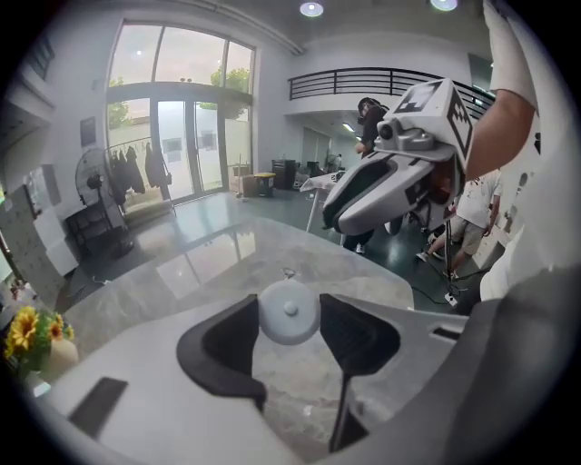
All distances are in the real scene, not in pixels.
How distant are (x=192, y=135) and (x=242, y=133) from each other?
1.47m

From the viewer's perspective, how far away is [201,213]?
2.40m

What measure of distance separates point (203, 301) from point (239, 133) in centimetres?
438.7

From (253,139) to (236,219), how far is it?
2890 millimetres

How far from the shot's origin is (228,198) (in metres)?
3.19

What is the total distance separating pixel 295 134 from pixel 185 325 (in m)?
5.91

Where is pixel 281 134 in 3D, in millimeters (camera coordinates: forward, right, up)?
(4169, -205, 3287)

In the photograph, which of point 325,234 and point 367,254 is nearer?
point 367,254

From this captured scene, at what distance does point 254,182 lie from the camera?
10.683ft

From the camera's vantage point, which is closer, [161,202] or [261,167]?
[161,202]

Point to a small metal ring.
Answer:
(289, 272)

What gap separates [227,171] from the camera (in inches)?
138.54

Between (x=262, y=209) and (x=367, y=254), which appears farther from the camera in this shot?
(x=262, y=209)

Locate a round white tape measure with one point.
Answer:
(289, 311)

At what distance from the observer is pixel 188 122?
2179 millimetres

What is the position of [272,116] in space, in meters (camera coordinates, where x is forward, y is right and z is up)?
(3.575, -0.472, 3.572)

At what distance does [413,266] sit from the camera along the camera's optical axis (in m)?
1.34

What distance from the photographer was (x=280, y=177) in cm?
394.6

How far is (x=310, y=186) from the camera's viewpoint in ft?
5.05
